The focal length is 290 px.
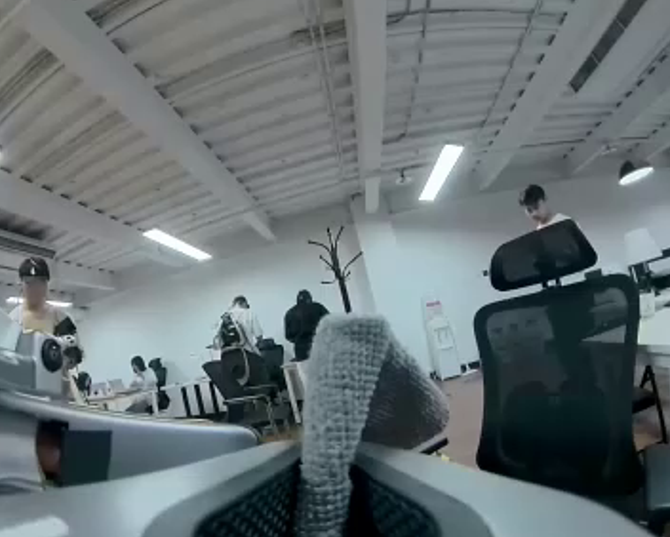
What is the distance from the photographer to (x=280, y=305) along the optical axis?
421.2 centimetres

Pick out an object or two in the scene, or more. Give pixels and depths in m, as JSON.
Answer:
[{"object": "chair", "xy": [564, 391], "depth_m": 0.613}]

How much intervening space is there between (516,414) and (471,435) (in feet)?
4.917

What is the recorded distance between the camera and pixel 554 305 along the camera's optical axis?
737mm

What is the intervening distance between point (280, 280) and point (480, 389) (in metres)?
3.075

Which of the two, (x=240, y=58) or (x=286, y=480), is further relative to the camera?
(x=240, y=58)

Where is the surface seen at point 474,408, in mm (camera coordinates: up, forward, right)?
(-1285, 2341, 1320)

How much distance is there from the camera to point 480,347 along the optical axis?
2.906 ft

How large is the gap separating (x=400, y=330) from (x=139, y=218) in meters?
3.794

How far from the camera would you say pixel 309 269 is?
430.6 cm

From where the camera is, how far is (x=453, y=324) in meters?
3.896

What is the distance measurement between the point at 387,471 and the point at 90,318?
242.11 inches

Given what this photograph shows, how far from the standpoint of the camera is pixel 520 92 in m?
2.618

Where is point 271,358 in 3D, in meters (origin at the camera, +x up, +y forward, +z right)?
(-1.261, 3.838, -0.898)

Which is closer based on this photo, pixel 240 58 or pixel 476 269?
pixel 240 58

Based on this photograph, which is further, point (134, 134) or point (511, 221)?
point (511, 221)

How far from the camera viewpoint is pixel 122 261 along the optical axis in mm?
4181

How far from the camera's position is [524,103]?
2.659 m
